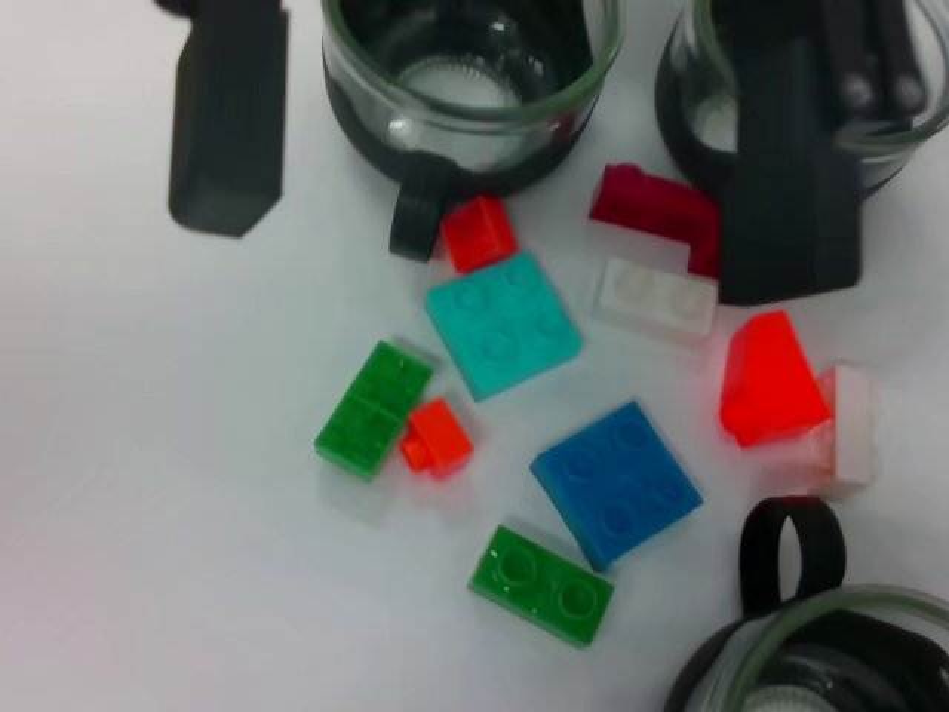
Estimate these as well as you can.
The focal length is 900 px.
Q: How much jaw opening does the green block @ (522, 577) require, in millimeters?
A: about 17 millimeters
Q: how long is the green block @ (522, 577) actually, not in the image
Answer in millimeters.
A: about 31 millimeters
